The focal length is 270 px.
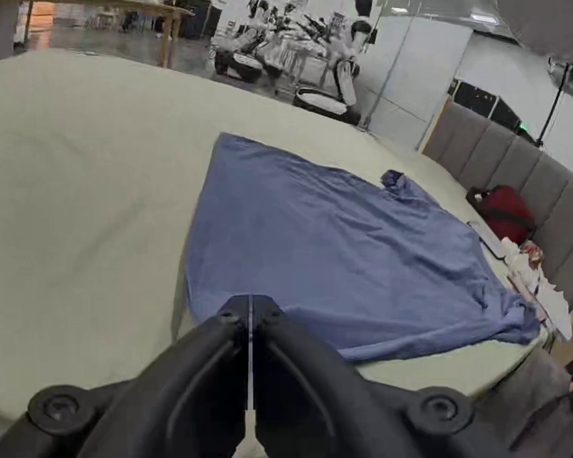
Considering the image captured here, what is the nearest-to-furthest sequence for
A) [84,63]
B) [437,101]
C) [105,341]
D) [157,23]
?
[105,341] < [84,63] < [437,101] < [157,23]

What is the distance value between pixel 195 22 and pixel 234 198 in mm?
8062

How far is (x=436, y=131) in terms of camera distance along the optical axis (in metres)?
1.266

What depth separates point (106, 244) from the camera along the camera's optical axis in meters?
0.227

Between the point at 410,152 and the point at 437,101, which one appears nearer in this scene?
the point at 410,152

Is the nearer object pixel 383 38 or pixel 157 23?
pixel 383 38

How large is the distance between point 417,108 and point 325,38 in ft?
4.548

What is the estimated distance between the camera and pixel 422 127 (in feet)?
8.690

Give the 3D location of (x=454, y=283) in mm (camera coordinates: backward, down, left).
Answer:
(-420, 106, -296)

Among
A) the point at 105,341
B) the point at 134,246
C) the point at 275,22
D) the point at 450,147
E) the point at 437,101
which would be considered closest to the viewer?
the point at 105,341

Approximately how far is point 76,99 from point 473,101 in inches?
193.76

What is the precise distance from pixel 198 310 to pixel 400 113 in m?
3.414

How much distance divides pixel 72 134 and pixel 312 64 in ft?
15.464

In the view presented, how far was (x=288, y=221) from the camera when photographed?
379 millimetres

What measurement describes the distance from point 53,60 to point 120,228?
0.919 meters

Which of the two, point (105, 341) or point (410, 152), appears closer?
point (105, 341)

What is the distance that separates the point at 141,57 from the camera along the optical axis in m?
3.047

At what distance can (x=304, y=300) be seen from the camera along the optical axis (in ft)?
0.921

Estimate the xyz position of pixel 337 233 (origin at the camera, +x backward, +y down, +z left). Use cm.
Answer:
(-40.5, 0.7, -7.6)

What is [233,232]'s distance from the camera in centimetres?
31.8

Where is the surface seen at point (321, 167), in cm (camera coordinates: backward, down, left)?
(-56.9, -13.0, -7.7)

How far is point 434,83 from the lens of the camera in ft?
7.960

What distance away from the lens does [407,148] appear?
1.309 metres
